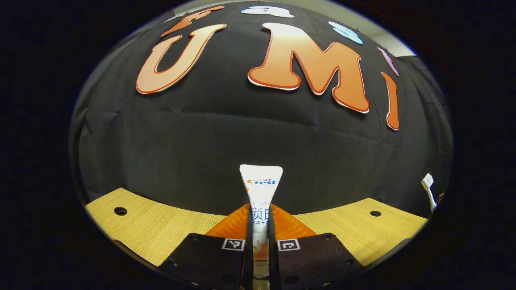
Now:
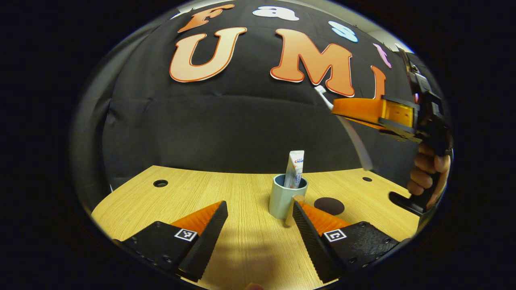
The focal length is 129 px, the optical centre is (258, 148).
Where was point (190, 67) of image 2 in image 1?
[154, 74]
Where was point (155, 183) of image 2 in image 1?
[115, 210]
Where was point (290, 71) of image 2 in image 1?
[279, 73]
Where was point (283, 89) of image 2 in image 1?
[268, 102]
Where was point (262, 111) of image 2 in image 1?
[234, 135]
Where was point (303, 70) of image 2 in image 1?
[299, 72]
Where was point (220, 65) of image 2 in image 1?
[182, 69]
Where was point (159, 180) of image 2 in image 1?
[119, 207]
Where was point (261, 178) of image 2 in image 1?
hidden
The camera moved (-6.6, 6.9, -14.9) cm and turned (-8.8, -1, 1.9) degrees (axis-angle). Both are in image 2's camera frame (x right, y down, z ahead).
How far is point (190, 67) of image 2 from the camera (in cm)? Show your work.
Match in image 1: (154, 74)
Lens distortion: too large to triangulate
Depth by eye ~ 34.4 cm
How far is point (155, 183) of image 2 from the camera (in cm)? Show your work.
Match in image 1: (115, 210)
Lens distortion: too large to triangulate
Depth by eye ~ 33.7 cm
